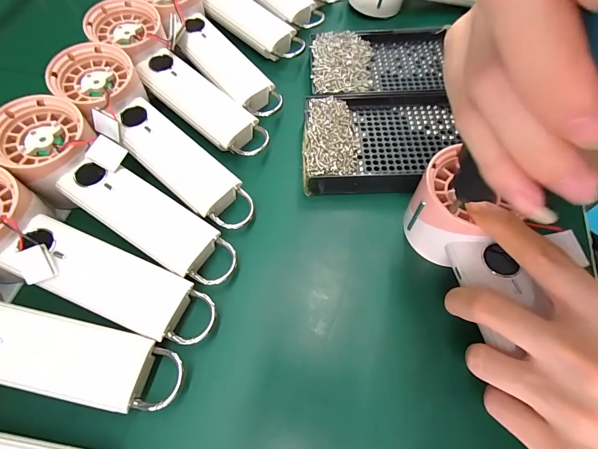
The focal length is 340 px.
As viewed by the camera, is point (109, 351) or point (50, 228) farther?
point (50, 228)

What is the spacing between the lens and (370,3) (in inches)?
14.34

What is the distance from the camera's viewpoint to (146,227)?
235 mm

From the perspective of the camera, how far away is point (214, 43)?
0.31 meters

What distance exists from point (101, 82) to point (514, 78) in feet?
0.95

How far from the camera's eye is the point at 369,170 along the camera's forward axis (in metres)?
0.27

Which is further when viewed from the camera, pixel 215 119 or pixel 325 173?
pixel 215 119

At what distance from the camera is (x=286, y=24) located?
342 mm

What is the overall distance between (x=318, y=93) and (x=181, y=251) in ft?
0.58

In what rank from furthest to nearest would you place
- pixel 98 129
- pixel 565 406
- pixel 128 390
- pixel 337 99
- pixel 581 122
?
1. pixel 337 99
2. pixel 98 129
3. pixel 128 390
4. pixel 565 406
5. pixel 581 122

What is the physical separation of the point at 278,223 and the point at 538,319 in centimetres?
17.3

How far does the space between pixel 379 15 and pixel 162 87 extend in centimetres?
25.3

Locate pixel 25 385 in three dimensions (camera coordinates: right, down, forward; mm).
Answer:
(-152, 90, 186)

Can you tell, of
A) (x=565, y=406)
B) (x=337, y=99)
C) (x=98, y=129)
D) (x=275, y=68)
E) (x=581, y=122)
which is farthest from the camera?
(x=275, y=68)

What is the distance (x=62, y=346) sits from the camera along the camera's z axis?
19.5 cm

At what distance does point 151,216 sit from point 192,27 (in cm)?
19.6

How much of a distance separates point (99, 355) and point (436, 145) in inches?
11.04

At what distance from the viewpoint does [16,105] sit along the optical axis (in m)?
0.24

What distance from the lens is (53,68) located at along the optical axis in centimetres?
25.9

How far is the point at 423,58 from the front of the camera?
324 mm

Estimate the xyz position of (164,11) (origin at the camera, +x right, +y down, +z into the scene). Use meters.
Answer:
(-0.123, -0.195, 0.307)

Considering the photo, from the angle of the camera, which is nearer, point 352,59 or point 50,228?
point 50,228

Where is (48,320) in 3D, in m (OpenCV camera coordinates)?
(-0.149, 0.057, 0.200)
